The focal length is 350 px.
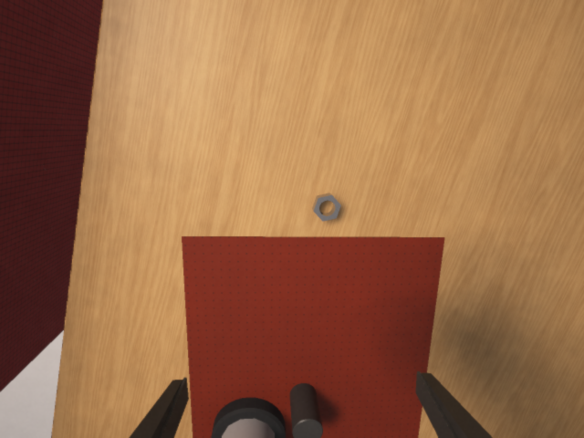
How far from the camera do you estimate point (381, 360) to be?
43.4 cm

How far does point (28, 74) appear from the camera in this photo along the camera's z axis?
0.572 m

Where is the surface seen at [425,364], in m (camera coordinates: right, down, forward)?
(0.166, 0.181, 0.439)

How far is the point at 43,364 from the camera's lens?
1.231 m

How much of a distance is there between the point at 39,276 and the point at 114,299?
19.00 inches

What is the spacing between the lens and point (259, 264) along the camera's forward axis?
0.393 metres

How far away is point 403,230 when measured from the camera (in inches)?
15.54

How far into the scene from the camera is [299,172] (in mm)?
371

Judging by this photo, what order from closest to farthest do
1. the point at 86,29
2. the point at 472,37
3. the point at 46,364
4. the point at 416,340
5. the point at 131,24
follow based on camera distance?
the point at 131,24 → the point at 472,37 → the point at 416,340 → the point at 86,29 → the point at 46,364

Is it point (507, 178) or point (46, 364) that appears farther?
point (46, 364)

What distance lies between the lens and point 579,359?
1.484ft

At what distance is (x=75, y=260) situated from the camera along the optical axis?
38.0 centimetres

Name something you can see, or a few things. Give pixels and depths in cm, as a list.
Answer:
- nut (330, 213): 37.5 cm
- cylinder (305, 411): 38.9 cm

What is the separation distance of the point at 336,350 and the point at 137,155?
313 millimetres

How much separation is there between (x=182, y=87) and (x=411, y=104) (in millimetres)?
231

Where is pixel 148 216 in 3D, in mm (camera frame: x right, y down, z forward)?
(-151, -2, 373)

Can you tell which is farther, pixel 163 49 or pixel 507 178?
pixel 507 178

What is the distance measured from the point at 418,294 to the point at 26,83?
2.204 feet
